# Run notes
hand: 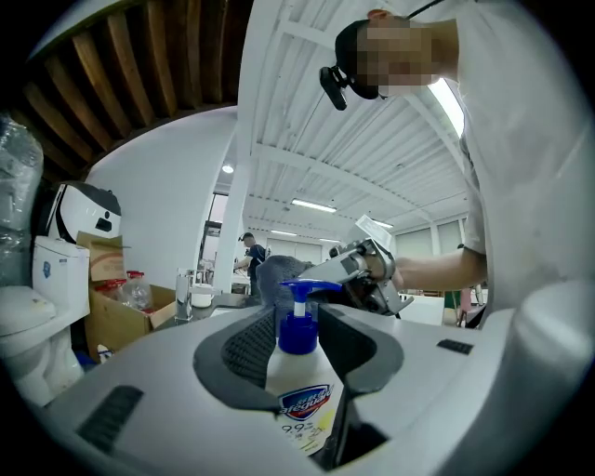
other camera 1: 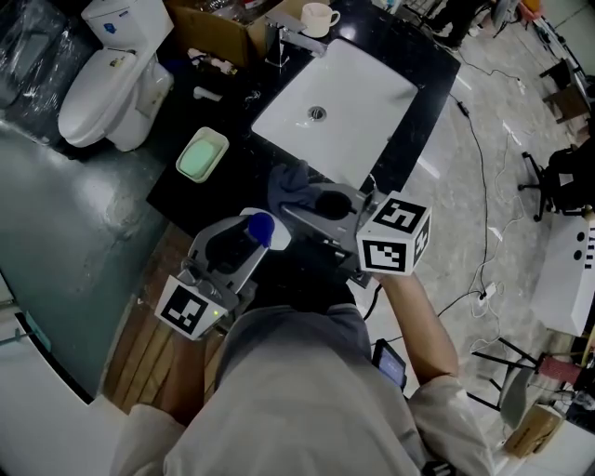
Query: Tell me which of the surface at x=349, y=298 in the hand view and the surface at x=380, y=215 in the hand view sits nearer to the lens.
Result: The surface at x=349, y=298 in the hand view is the nearer one.
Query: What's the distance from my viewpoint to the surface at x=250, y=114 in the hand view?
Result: That's 123 cm.
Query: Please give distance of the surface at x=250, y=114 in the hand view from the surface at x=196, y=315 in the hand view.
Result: Estimated: 186 cm.
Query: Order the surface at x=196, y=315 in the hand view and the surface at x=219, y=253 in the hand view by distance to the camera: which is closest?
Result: The nearer one is the surface at x=196, y=315 in the hand view.
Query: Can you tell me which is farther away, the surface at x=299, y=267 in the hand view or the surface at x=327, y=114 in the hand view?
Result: That would be the surface at x=327, y=114 in the hand view.
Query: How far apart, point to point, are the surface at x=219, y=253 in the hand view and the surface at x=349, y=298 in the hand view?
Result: Estimated: 189 cm.
